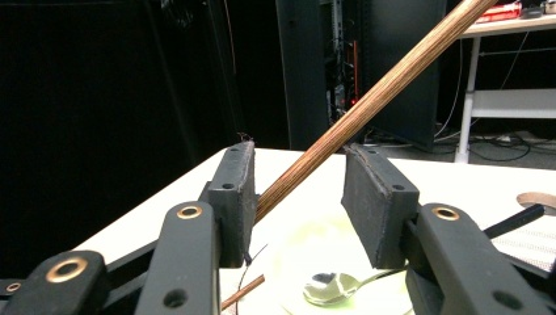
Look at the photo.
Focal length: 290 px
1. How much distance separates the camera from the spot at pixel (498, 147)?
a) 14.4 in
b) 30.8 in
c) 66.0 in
c) 66.0 in
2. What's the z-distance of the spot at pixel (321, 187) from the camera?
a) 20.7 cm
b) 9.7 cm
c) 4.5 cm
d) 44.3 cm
d) 44.3 cm
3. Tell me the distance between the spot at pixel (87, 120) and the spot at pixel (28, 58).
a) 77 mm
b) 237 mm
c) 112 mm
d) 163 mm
b) 237 mm
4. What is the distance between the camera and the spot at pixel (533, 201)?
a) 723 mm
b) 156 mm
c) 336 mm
c) 336 mm
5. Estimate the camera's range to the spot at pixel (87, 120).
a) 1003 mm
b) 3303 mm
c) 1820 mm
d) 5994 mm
a) 1003 mm
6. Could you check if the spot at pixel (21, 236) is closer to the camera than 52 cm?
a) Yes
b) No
b) No
